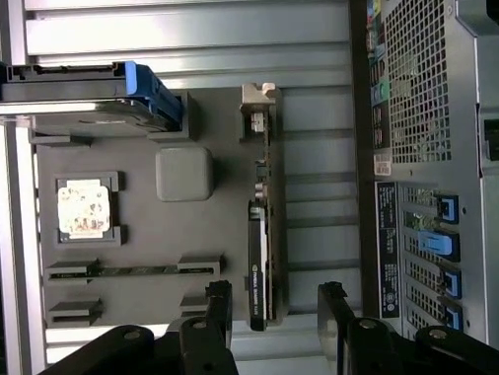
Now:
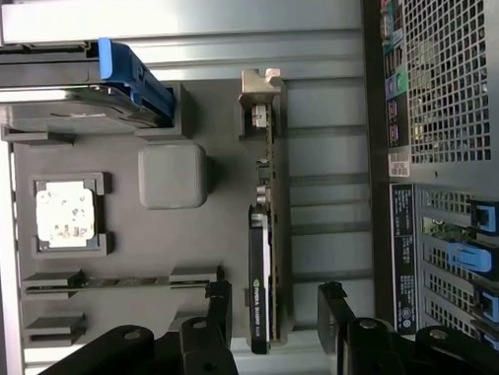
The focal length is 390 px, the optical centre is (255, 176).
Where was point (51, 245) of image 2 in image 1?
[71, 236]
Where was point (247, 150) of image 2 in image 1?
[246, 151]
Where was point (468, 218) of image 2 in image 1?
[435, 210]
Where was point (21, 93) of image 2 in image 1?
[59, 105]
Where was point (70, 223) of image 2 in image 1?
[88, 217]
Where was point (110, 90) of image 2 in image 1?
[133, 102]
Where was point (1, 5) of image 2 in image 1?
[25, 21]
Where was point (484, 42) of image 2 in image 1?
[445, 62]
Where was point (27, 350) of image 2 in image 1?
[49, 331]
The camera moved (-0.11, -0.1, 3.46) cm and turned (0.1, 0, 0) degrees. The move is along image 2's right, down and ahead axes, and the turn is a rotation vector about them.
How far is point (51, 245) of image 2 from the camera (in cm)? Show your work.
Match in image 1: (71, 236)
Lens distortion: small
With the camera's turn undone = (71, 236) rotated by (-0.1, 0, 0) degrees = (71, 237)
Disparity in x = 71 − 51 = 20 px
Pixels from centre = 71 − 255 = -184 px
Depth = (focal length × move right − pixels from centre × move ahead) ÷ disparity = (390 × (-0.11) − (-184) × 3.46) ÷ 20 = (-42.9 − (-636.64)) ÷ 20 = 593.74 ÷ 20 = 29.7 cm
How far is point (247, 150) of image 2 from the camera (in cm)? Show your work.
Match in image 1: (246, 151)
Lens distortion: small
With the camera's turn undone = (246, 151) rotated by (-0.1, 0, 0) degrees = (246, 152)
Disparity in y = 152 − 150 = 2 px, too small to triangulate
Estimated depth ≈ 31.2 cm
